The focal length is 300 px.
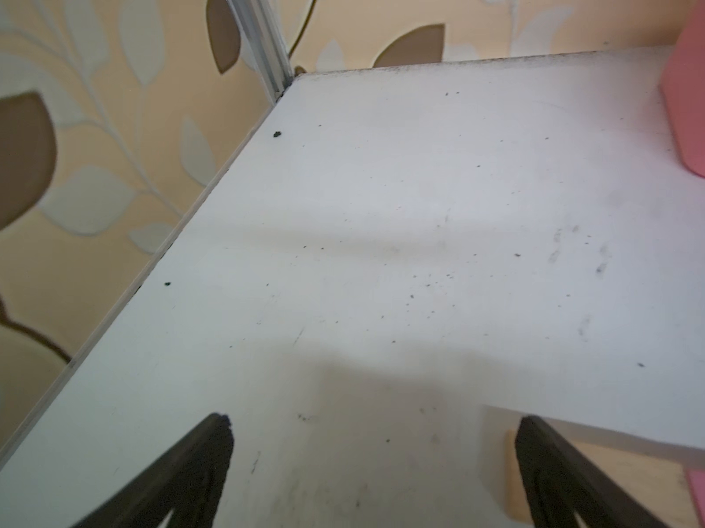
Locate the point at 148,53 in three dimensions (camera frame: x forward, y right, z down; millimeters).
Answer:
(303, -197, -192)

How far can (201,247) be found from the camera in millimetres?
249

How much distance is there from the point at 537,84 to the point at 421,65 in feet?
0.452

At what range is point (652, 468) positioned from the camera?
0.101 metres

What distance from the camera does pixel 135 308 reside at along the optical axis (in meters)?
0.227

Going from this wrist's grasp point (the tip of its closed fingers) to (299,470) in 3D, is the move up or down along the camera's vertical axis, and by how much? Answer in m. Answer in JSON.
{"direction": "down", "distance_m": 0.041}

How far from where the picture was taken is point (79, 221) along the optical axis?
26.5cm

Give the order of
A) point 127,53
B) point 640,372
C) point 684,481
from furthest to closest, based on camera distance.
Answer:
point 127,53 → point 640,372 → point 684,481

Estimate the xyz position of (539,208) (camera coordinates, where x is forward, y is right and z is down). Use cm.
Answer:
(19.3, 13.0, -3.6)

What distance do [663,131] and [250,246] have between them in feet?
1.075

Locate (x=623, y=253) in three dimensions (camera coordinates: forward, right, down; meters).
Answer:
(0.161, 0.160, -0.006)

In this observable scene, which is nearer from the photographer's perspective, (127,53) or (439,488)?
(439,488)

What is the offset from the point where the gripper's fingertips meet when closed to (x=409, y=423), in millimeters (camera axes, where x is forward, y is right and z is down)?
(46, 20, 22)

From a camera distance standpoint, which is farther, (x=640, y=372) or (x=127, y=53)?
(x=127, y=53)

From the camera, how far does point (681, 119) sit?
190mm

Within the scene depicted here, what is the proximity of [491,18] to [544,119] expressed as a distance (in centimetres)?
16.5

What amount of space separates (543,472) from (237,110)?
1.514 feet

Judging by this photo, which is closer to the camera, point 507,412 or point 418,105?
point 507,412

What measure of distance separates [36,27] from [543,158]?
386 millimetres

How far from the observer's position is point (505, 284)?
169 mm

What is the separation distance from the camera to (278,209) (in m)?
0.255

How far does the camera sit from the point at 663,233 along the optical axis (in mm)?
162

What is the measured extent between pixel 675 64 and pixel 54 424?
0.485 metres

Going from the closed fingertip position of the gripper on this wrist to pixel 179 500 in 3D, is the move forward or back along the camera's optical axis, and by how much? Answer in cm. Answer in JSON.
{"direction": "back", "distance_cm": 1.9}

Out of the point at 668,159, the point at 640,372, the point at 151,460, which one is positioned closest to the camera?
the point at 640,372

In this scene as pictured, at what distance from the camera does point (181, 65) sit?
334 millimetres

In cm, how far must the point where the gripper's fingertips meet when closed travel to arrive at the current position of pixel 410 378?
6.2
